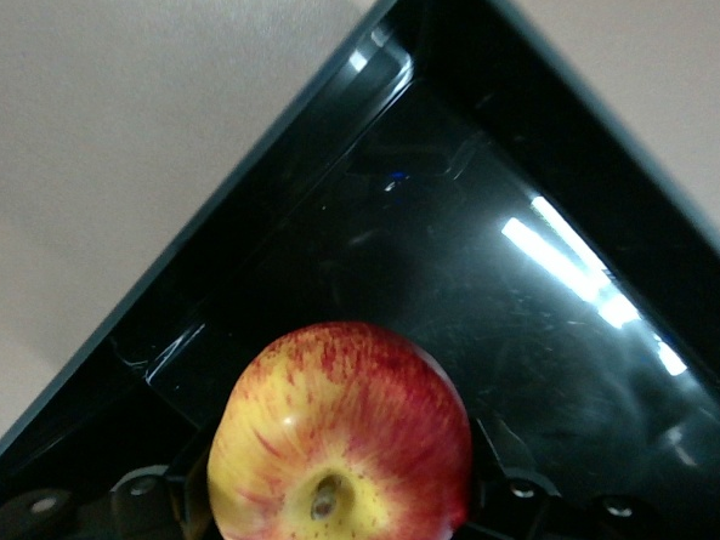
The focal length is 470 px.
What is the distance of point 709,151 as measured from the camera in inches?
8.21

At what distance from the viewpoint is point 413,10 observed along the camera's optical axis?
132mm

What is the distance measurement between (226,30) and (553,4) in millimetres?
146

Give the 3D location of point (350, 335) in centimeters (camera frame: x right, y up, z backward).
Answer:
(-0.3, -1.8, -12.9)

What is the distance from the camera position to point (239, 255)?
23.5 cm

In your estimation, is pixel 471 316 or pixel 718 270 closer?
pixel 718 270

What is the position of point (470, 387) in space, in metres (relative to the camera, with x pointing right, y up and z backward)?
(0.058, -0.062, -0.244)

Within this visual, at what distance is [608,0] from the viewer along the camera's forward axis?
199 millimetres

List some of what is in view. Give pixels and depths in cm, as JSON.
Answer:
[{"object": "red-and-yellow apple", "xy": [338, 458], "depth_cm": 11.1}, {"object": "box", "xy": [527, 282], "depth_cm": 22.9}]

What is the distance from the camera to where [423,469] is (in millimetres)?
111

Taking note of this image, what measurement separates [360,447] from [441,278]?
0.441 ft

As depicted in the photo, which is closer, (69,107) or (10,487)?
(10,487)

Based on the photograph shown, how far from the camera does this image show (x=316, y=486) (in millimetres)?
113

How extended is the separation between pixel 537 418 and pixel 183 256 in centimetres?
19.7

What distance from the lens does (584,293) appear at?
228 mm

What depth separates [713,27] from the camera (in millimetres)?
198

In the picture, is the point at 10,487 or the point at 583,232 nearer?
the point at 10,487

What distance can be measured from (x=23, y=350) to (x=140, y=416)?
8.5 centimetres
